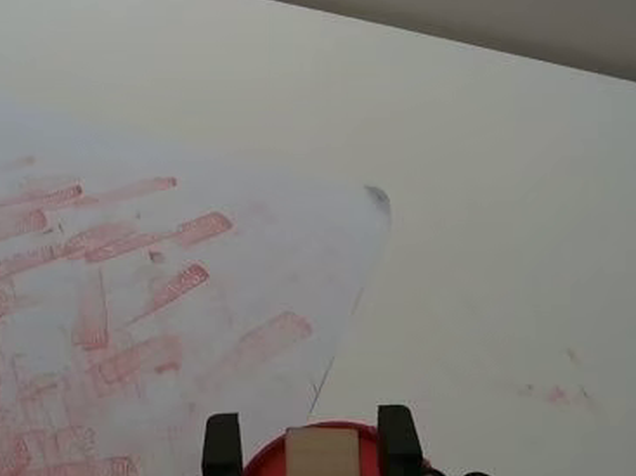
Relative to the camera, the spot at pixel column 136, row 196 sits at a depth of 27 centimetres.
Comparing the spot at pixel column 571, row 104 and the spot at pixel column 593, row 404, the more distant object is the spot at pixel column 571, row 104.
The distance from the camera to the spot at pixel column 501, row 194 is 27 centimetres.
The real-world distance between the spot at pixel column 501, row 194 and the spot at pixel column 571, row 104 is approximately 6 centimetres.
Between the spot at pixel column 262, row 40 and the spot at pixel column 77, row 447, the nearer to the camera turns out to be the spot at pixel column 77, row 447.
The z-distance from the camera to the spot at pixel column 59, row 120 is 30 centimetres.
